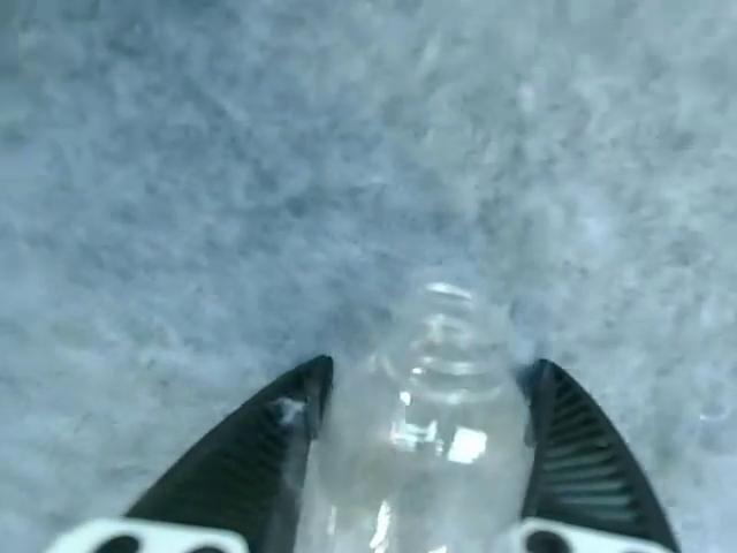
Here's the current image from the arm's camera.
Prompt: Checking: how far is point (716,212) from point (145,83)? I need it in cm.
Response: Close to 11.3 cm.

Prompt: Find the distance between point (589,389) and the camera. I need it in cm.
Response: 11.9 cm, roughly.

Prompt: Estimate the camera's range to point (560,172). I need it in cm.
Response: I'd estimate 10.1 cm.

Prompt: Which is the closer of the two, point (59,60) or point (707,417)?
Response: Point (59,60) is nearer the lens.

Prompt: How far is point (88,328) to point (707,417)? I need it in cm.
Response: Around 14.2 cm.

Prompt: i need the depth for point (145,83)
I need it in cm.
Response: Somewhere near 9.5 cm.

